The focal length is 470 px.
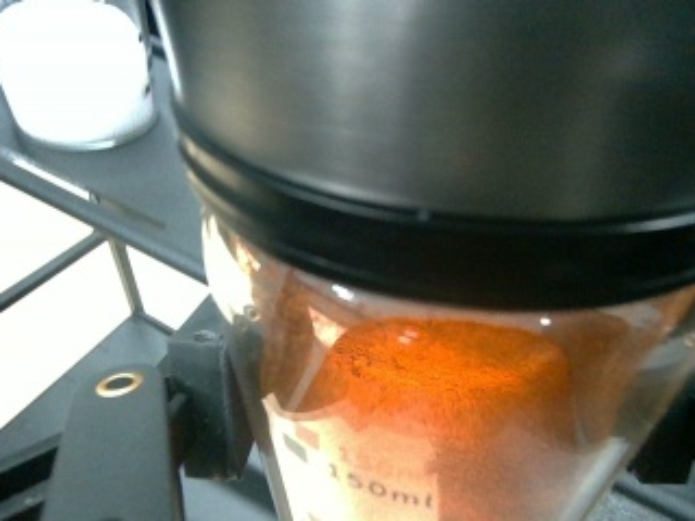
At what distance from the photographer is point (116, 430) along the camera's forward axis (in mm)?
61

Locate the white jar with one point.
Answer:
(70,66)

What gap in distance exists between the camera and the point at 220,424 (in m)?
0.076

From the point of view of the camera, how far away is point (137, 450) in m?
0.058

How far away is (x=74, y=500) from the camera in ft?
0.172

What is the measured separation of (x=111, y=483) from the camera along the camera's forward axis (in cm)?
5.4

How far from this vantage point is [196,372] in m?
0.075

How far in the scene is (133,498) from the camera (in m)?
0.053
